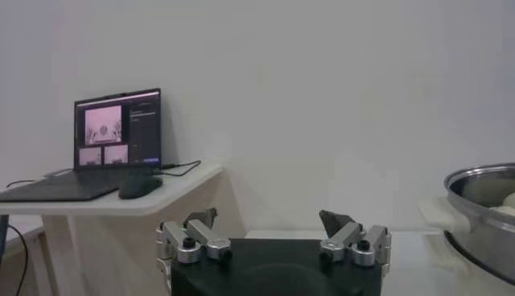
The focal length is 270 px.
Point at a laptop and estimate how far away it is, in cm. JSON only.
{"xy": [117, 119], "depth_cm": 85.2}
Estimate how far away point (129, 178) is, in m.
0.58
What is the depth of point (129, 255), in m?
0.98
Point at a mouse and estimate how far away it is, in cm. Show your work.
Pixel: (138, 185)
Opposite edges: (120, 188), (162, 182)
Size in pixels = √((162 − 120)² + (188 − 182)²) = 42 px
True size ≈ 9.0 cm
Distance from the camera = focal length × true size / size in pixels = 270 × 9.0 / 42 = 57.9 cm
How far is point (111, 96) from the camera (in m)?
0.86
